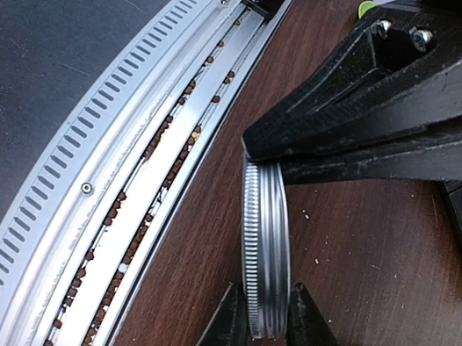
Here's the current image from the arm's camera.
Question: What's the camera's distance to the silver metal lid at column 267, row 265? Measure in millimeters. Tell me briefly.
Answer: 75 mm from the camera.

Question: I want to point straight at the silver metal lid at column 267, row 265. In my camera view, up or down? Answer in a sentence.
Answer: Go up.

